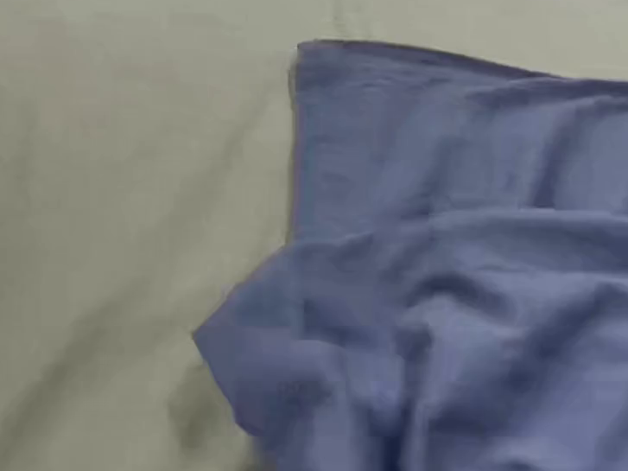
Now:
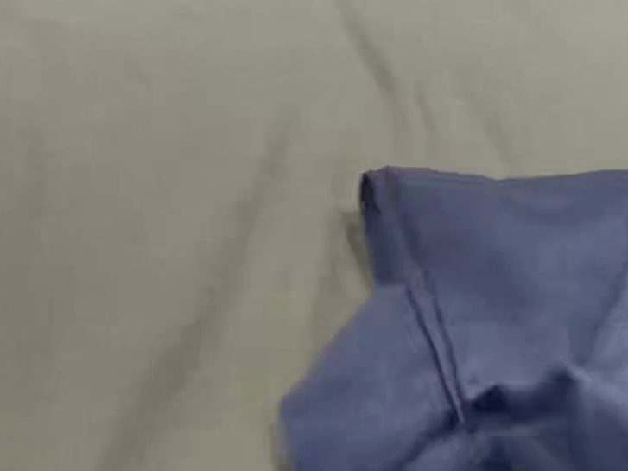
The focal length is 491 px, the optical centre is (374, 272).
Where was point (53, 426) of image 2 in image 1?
[13, 363]
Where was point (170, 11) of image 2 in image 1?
[178, 13]
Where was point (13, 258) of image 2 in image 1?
[3, 226]
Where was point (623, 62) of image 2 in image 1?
[622, 64]
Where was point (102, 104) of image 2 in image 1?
[101, 95]
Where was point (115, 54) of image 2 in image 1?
[120, 52]
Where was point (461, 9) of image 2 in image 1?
[462, 12]
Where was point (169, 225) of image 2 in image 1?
[140, 200]
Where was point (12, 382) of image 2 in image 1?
out of view
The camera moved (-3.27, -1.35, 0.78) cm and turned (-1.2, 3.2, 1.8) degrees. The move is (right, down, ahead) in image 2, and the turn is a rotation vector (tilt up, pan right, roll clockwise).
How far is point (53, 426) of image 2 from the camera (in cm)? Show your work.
Match in image 1: (13, 363)
Lens distortion: too large to triangulate
Depth by eye ≈ 11.9 cm
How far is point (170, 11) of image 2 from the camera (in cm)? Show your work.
Match in image 1: (178, 13)
Lens distortion: too large to triangulate
Depth by eye ≈ 38.1 cm
